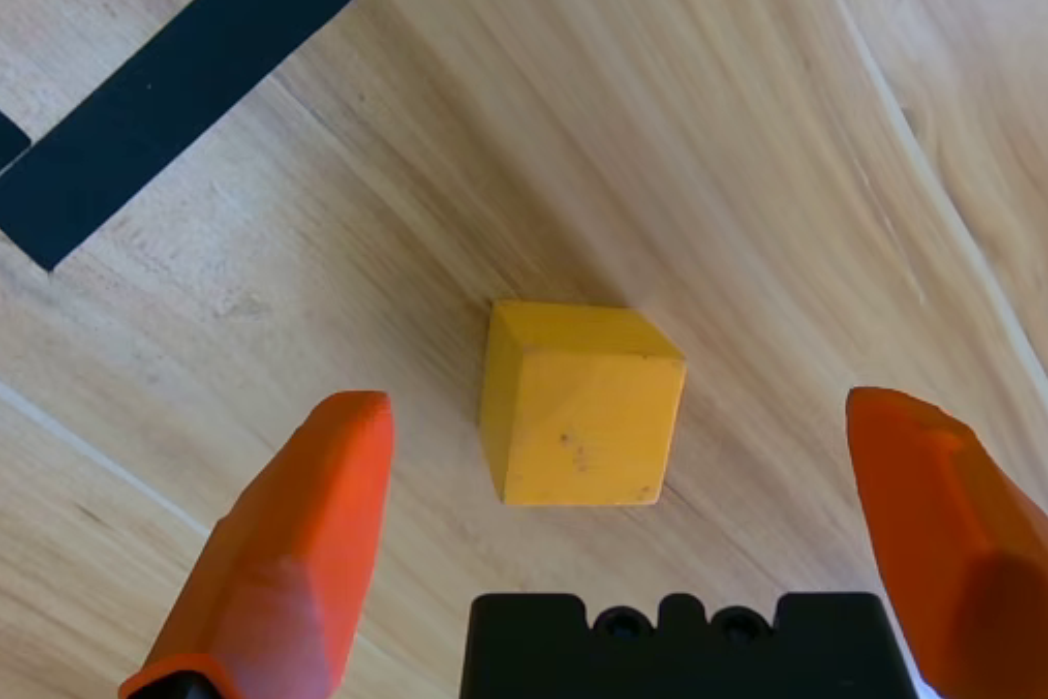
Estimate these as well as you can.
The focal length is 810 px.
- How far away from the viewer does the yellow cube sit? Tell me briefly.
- Around 7.4 inches.
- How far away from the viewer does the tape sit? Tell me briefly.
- Around 6.9 inches.
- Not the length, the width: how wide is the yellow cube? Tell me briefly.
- Somewhere near 2.0 inches.
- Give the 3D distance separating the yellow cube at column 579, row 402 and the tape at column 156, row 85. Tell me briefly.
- Looks like 4.5 inches.
